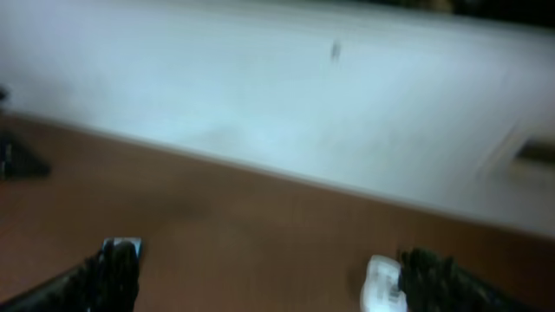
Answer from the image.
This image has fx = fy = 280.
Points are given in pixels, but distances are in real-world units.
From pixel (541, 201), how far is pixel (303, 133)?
52.3 cm
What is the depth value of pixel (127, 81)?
66.4 cm
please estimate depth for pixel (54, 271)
50.1 cm
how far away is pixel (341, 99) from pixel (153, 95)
43.8 cm
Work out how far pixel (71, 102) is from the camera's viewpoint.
76.5 cm
